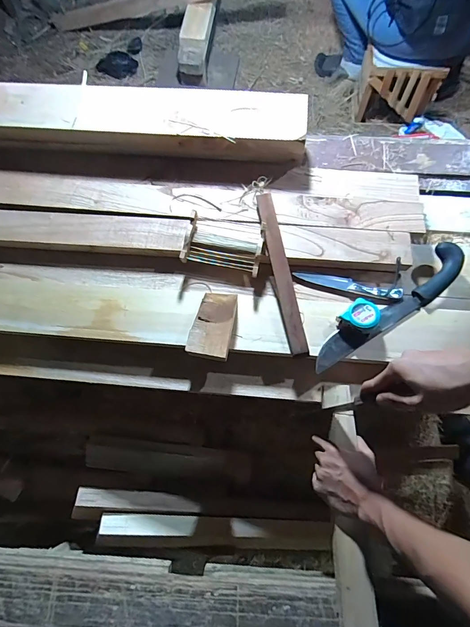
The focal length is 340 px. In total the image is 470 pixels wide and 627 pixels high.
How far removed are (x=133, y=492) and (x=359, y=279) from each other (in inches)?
25.64

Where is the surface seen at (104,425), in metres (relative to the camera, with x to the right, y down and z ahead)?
(-0.327, 0.278, 0.845)

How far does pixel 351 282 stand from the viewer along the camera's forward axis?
64.9cm

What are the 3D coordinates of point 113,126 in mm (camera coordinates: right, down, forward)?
(-245, -379, 660)

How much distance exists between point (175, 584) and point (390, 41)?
5.580 ft

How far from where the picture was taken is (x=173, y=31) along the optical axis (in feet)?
5.756

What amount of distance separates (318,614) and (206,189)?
728mm

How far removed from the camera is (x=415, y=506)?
0.965m

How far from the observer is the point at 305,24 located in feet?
5.723

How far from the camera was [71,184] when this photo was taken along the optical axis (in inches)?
27.19

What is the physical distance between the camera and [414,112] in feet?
4.788

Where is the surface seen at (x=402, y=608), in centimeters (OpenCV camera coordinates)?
(23.6, 41.5, 50.4)

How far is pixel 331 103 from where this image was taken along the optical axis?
156.1 cm

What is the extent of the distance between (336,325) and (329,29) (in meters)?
1.945

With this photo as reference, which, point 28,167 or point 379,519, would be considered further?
point 28,167

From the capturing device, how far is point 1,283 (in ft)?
2.176

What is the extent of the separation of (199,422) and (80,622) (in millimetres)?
427

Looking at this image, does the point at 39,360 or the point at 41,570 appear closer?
the point at 41,570

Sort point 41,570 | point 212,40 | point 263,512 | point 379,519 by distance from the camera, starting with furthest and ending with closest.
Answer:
point 212,40, point 263,512, point 41,570, point 379,519

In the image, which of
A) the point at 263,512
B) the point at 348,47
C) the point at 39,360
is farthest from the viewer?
the point at 348,47

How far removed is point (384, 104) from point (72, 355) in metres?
1.597

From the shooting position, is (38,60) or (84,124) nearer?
(84,124)

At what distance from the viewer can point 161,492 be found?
0.762 m
